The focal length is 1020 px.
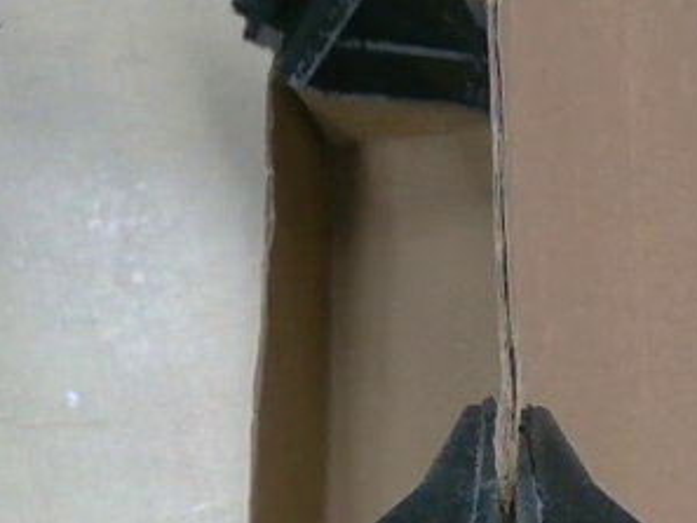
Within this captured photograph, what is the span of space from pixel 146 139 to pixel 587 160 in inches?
10.45

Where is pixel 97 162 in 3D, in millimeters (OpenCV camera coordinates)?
(-95, -39, 418)

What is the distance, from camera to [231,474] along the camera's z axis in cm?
38.3

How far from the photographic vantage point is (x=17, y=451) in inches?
15.89

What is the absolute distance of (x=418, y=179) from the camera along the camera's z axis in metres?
0.384

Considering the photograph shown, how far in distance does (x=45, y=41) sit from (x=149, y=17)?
4.3 centimetres

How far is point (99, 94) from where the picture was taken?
42.3cm

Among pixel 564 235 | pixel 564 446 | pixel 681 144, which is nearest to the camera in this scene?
pixel 564 446

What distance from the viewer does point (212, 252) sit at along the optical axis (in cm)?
40.1

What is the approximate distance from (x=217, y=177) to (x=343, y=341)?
8.1 centimetres

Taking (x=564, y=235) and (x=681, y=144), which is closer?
(x=564, y=235)

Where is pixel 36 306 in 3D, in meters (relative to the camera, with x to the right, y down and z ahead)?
(-0.115, 0.016, 0.413)

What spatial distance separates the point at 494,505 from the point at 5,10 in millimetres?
389

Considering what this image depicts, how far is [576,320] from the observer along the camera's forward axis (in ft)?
0.553

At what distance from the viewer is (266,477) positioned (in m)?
0.368

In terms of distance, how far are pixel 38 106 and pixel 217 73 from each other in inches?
2.87

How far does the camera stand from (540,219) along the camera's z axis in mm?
165

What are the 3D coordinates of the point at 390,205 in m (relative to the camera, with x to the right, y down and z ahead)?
(0.017, -0.021, 0.387)

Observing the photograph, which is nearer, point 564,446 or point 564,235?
point 564,446

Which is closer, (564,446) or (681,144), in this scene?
(564,446)

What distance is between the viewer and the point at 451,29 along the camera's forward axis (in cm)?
30.0

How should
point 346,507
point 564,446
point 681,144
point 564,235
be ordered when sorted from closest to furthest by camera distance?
point 564,446 < point 564,235 < point 681,144 < point 346,507

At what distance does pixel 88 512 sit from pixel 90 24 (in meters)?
0.190
